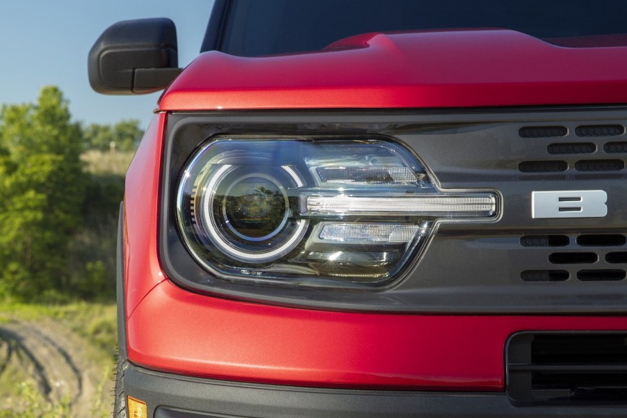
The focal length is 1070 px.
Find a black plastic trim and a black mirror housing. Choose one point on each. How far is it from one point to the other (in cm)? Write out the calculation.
Black plastic trim: pixel (121, 288), depth ≈ 164.1 cm
Black mirror housing: pixel (134, 57), depth ≈ 208.1 cm
Offset across the image ≈ 42.1 cm
Depth offset = 208.1 - 164.1 = 44.0 cm
Straight-line distance = √(offset across the image² + depth offset²) = √(42.1² + 44.0²) = 60.9 cm
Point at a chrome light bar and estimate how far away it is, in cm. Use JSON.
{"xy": [404, 205], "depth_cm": 146.5}
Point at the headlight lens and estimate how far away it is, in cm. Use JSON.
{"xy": [313, 209], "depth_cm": 147.9}
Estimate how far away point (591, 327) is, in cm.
144.3
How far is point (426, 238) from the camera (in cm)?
146.4
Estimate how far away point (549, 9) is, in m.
2.247
